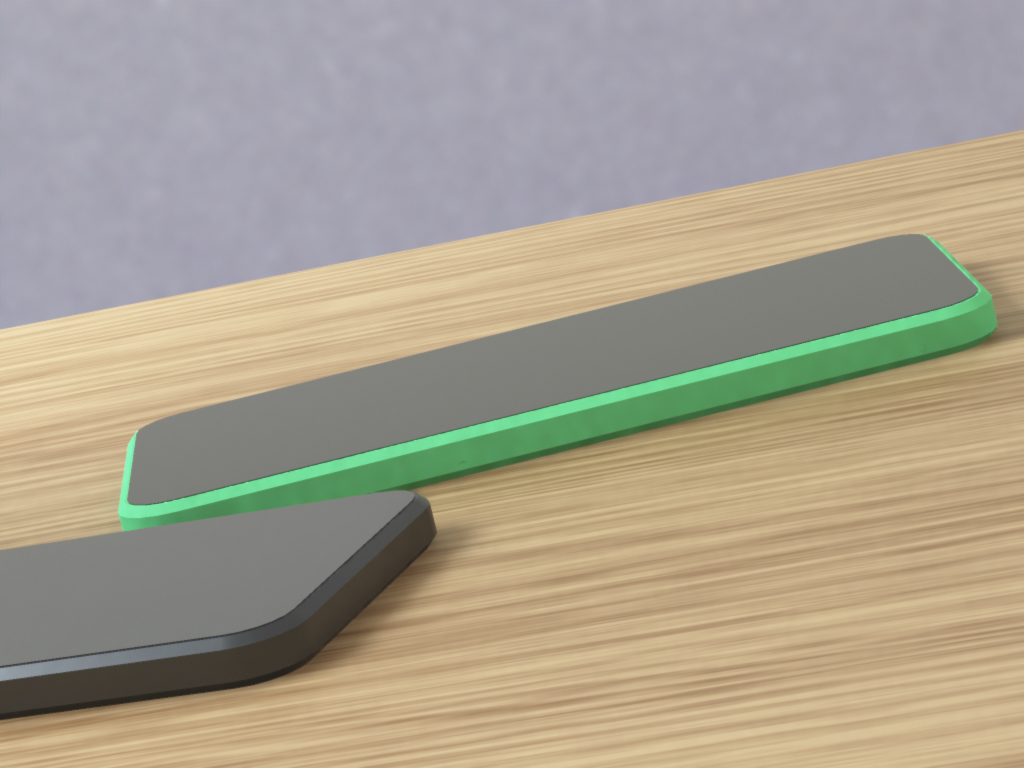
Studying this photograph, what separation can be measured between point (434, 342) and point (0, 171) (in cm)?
348.0

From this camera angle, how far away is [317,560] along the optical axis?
609 mm

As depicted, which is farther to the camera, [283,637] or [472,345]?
[472,345]

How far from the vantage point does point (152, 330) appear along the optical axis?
2.883ft

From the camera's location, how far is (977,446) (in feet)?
2.013

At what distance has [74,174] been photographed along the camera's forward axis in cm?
425.5

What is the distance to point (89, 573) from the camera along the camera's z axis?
636 millimetres

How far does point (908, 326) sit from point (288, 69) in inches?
145.15

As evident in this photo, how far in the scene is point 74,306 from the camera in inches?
168.16

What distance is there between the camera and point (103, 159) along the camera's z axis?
4.265m

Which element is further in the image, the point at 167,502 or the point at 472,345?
the point at 472,345

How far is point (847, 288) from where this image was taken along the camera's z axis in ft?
2.322

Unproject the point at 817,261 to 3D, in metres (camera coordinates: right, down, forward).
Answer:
(0.056, -0.023, 0.737)

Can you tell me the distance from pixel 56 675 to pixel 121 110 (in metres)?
3.711

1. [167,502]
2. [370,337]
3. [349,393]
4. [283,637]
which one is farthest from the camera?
[370,337]

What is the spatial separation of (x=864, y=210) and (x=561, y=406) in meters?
0.162

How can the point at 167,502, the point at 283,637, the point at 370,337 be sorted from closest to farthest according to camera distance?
the point at 283,637, the point at 167,502, the point at 370,337

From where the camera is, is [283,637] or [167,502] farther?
[167,502]

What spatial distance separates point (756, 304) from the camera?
28.07 inches

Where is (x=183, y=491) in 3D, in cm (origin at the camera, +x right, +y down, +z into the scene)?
(-5.6, 1.8, 67.7)

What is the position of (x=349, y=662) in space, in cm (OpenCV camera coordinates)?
(-2.4, 4.1, 58.0)

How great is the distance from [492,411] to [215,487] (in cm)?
4.9

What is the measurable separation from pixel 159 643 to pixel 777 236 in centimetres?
26.1
